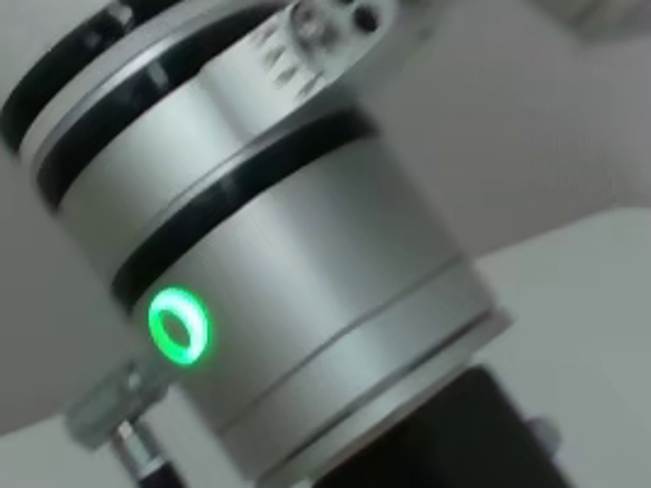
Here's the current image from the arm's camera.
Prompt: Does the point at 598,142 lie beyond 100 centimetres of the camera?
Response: No

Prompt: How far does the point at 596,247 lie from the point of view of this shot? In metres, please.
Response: Approximately 0.82 metres

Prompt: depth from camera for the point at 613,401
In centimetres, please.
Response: Approximately 67 centimetres

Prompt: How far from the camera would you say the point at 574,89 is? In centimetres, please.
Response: Approximately 85 centimetres

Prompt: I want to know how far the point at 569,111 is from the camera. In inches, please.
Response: Approximately 34 inches

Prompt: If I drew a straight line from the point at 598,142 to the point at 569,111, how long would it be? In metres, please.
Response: Approximately 0.03 metres

